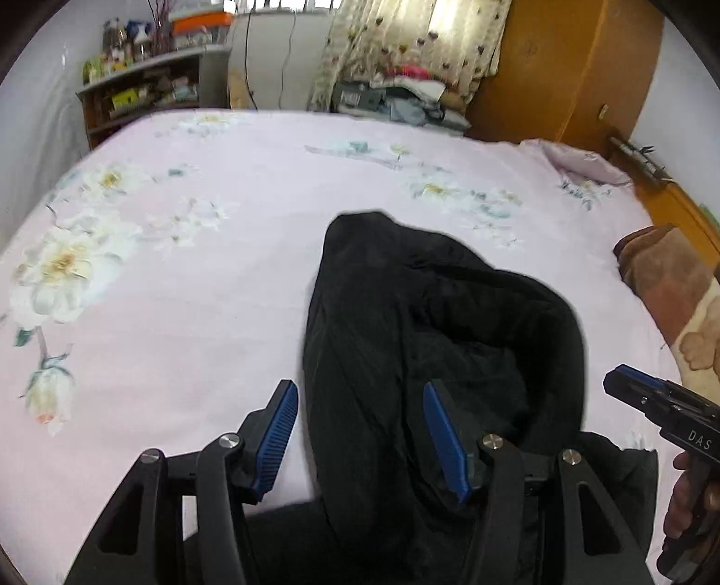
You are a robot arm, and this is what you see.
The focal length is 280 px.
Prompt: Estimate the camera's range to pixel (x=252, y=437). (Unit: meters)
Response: 0.075 m

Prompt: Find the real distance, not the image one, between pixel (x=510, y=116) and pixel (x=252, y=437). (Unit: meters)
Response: 1.625 m

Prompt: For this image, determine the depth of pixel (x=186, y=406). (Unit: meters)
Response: 0.173 m

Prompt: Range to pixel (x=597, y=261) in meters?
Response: 0.496 m

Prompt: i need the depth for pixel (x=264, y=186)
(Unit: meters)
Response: 0.379 m

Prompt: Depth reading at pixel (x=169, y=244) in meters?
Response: 0.266 m

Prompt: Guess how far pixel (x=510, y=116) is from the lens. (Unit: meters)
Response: 1.103 m

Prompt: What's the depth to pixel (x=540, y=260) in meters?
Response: 0.420 m

